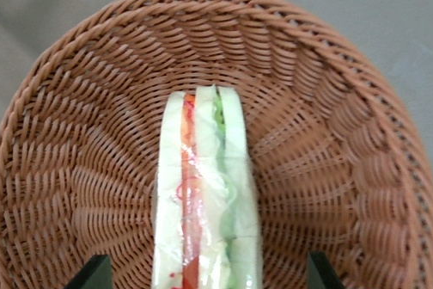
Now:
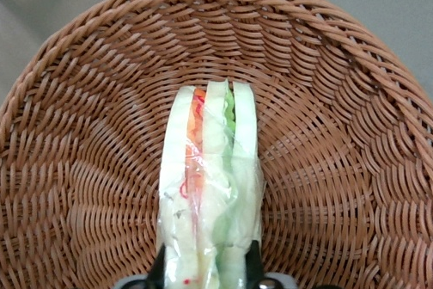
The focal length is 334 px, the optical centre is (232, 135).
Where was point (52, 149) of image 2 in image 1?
[53, 157]
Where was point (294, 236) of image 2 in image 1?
[282, 225]
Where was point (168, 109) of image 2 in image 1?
[160, 114]
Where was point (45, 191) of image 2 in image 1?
[49, 197]
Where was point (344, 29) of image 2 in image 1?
[316, 33]
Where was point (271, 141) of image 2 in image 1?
[256, 139]
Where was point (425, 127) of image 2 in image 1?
[394, 121]
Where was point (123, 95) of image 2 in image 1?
[116, 102]
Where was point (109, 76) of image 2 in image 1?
[101, 85]
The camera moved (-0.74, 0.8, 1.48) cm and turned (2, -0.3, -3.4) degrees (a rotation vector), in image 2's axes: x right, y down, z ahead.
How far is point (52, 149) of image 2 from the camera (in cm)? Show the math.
Match in image 1: (53, 157)
Lens distortion: small
Without the rotation = (53, 157) rotated by (-2, 0.3, 3.4) degrees = (53, 158)
Parallax in y = 158 - 149 = 9 px, too small to triangulate
Depth by eye ≈ 24.2 cm
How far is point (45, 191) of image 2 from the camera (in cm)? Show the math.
Match in image 1: (49, 197)
Lens distortion: small
Without the rotation = (49, 197) rotated by (-2, 0.3, 3.4) degrees = (46, 198)
Parallax in y = 198 - 191 = 7 px, too small to triangulate
Depth by eye ≈ 24.4 cm
